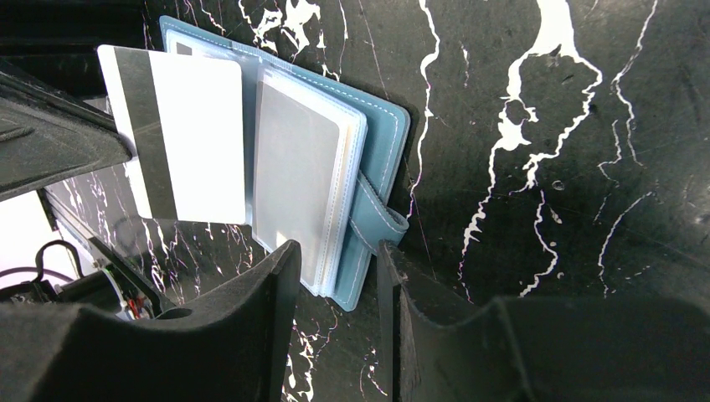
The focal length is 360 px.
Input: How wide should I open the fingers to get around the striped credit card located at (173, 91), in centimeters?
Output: 5.2cm
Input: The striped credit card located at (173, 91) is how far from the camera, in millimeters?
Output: 151mm
